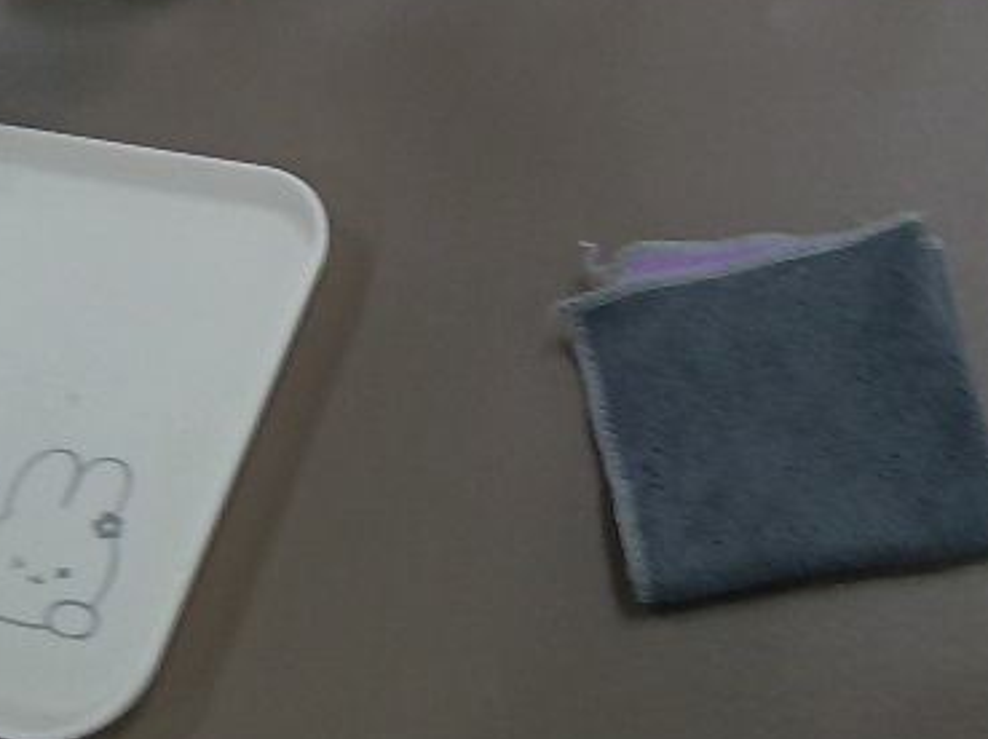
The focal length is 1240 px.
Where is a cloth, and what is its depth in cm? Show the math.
Position in the image: (780, 392)
Edge pixels: (595, 433), (971, 378)
Apparent span = √((971 - 595)² + (433 - 378)²) = 380 px
Real span ≈ 12.3 cm
Depth = focal length · real span / apparent span = 1240 · 12.3 / 380 = 40.1 cm
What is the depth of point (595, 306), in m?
0.428
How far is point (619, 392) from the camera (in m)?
0.416
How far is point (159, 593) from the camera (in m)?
0.408
